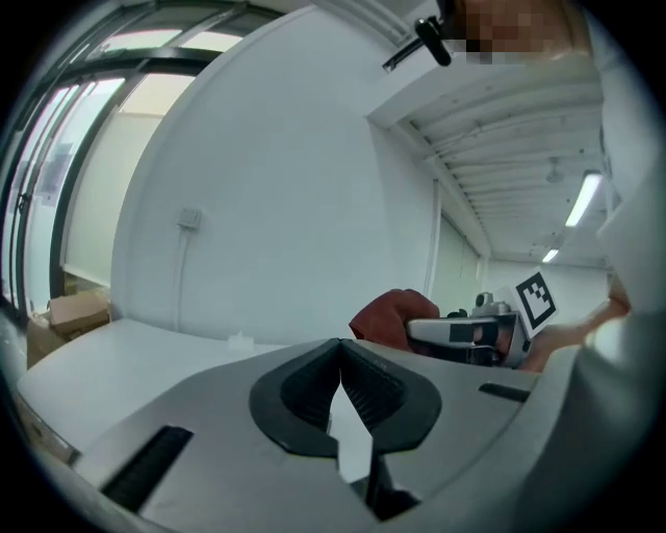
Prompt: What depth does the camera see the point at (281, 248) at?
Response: Close to 28 in.

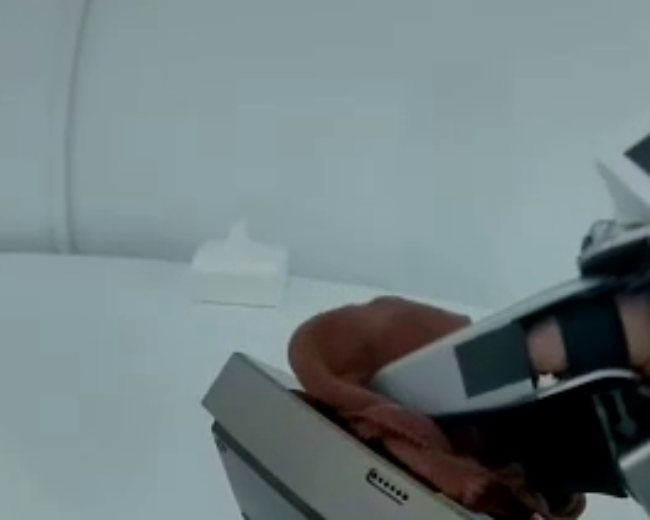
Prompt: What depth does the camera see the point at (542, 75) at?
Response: Close to 21 in.

